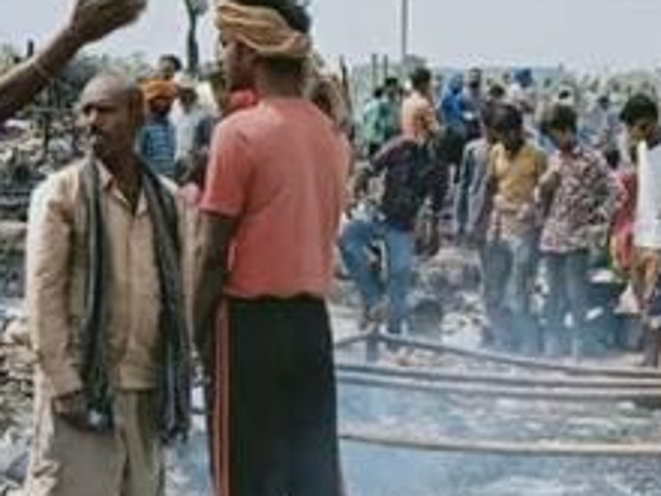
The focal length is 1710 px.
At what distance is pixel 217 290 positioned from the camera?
4.65 metres

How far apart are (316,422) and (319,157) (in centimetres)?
73

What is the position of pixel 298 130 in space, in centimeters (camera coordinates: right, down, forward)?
(-8, -32, 464)

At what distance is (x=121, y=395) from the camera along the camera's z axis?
4863 millimetres

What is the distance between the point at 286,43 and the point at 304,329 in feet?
2.55

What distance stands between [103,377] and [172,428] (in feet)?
0.94

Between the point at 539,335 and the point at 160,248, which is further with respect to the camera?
the point at 539,335

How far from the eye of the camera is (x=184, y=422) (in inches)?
195

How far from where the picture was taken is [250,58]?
4.66 m

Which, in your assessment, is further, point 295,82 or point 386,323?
point 386,323

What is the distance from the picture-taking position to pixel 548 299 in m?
11.8

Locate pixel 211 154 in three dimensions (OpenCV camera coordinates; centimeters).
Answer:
(-31, -25, 460)

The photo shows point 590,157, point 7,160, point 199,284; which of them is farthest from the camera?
point 7,160

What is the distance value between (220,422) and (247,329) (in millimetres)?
263

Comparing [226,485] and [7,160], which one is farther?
[7,160]

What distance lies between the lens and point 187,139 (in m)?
14.3

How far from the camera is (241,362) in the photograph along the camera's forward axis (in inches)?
185

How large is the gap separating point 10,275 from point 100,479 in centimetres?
1188

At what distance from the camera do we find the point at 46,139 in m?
24.4

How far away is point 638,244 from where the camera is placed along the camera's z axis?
12112 millimetres

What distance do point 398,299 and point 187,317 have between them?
7148 mm

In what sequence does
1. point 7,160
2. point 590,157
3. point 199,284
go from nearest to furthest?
point 199,284, point 590,157, point 7,160

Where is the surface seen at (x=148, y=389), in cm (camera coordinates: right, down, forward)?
(-50, 39, 489)
